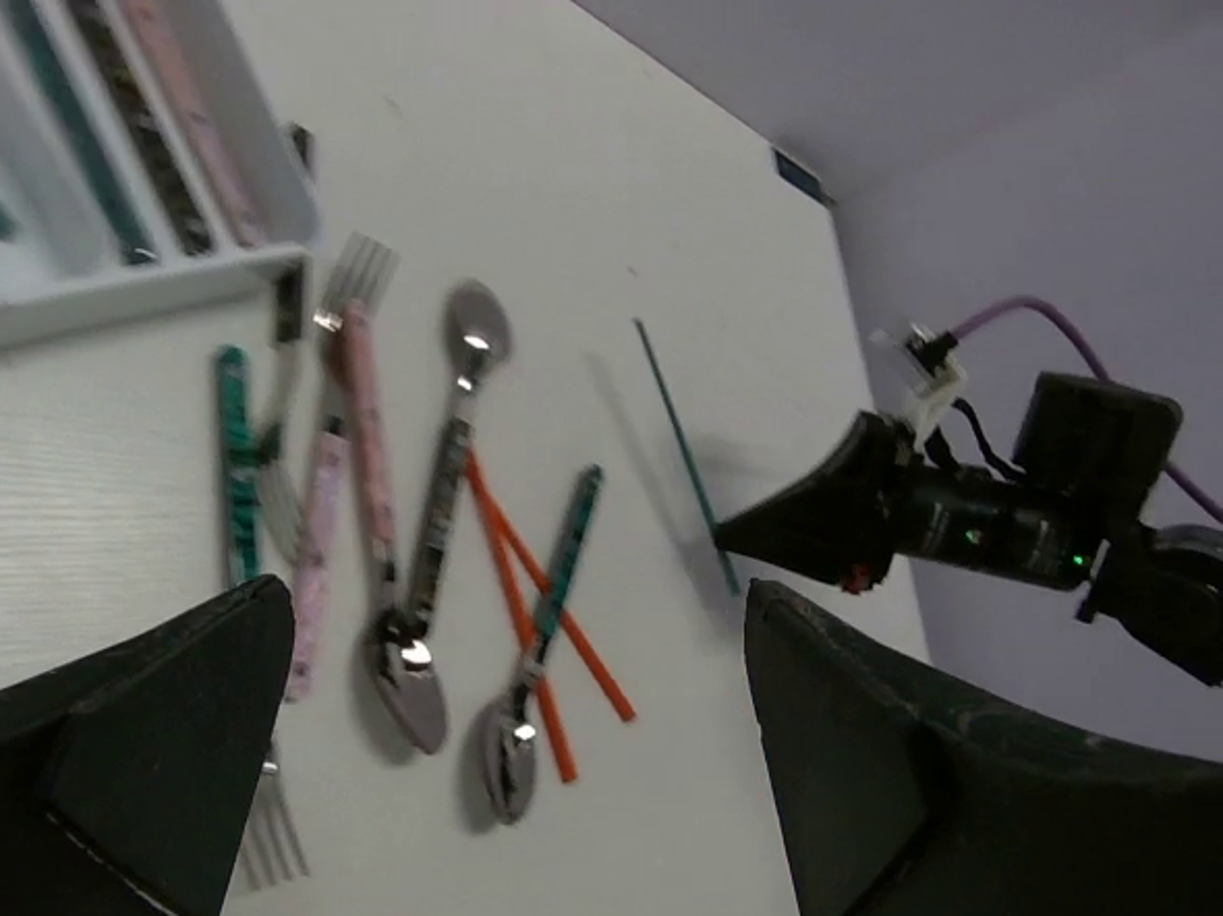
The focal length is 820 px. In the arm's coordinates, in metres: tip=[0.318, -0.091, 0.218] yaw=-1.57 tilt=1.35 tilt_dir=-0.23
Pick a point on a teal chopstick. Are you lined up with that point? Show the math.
Teal chopstick: pixel (695, 475)
Where the gripper would land if it went straight down: (126, 703)
Offset right in the picture ≈ 0.343 m
Offset up in the picture ≈ 0.188 m
Picture right, in the arm's axes = (cos(yaw), sin(yaw)) = (cos(-1.57), sin(-1.57)) = (0.001, -1.000)
Picture up, in the arm's axes = (-sin(yaw), cos(yaw)) = (1.000, 0.001)
Move = offset right · picture right + offset up · picture up = 0.343 · (0.001, -1.000) + 0.188 · (1.000, 0.001) = (0.188, -0.343) m
Target = tip + move = (0.318, -0.091) + (0.188, -0.343) = (0.506, -0.434) m
Distance to move = √(0.188² + (-0.343)²) = 0.391 m
Lined up (within 0.02 m)? 0.391 ≥ 0.02, so no
